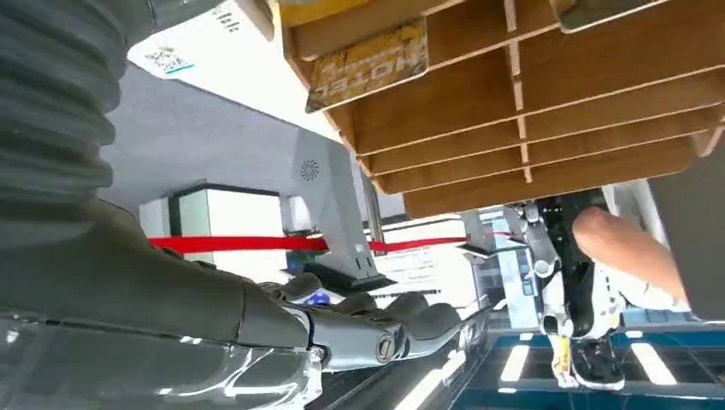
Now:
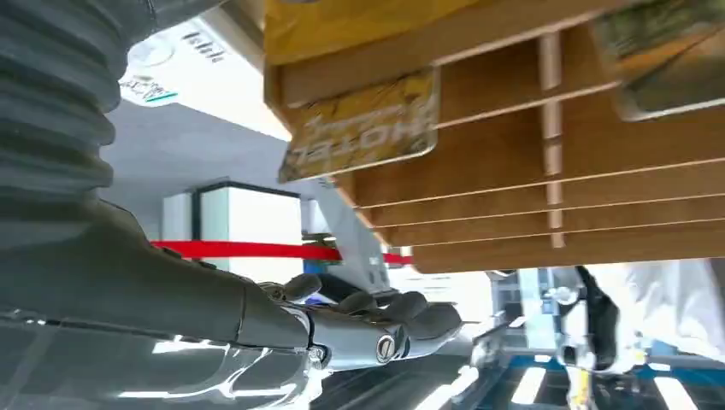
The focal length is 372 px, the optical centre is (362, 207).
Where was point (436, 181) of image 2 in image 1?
[425, 125]
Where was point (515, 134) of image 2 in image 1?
[487, 81]
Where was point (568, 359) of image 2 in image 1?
[549, 328]
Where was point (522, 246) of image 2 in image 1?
[499, 184]
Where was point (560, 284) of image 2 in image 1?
[538, 259]
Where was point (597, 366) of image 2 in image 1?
[576, 333]
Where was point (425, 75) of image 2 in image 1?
[416, 24]
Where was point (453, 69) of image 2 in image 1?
[437, 20]
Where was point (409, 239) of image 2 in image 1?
[402, 186]
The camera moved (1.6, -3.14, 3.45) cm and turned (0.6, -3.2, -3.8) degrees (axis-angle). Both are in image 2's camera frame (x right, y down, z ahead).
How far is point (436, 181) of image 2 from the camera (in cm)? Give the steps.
In image 1: (425, 125)
Lens distortion: small
Corrected for the turn = (425, 125) rotated by (-0.6, 3.2, 3.8) degrees = (452, 133)
Shift in y = 133 − 181 = -48 px
Pixels from centre = 133 − 207 = -74 px
Depth = (focal length × move down − pixels from centre × move ahead) ÷ shift = (372 × (-3.14) − (-74) × 3.45) ÷ (-48) = (-1168.08 − (-255.3)) ÷ (-48) = -912.78 ÷ (-48) = 19.0 cm
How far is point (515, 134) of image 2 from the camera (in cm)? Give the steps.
In image 1: (487, 81)
Lens distortion: small
Corrected for the turn = (487, 81) rotated by (-0.6, 3.2, 3.8) degrees = (518, 92)
Shift in y = 92 − 134 = -42 px
Pixels from centre = 92 − 207 = -115 px
Depth = (focal length × move down − pixels from centre × move ahead) ÷ shift = (372 × (-3.14) − (-115) × 3.45) ÷ (-42) = (-1168.08 − (-396.75)) ÷ (-42) = -771.33 ÷ (-42) = 18.4 cm
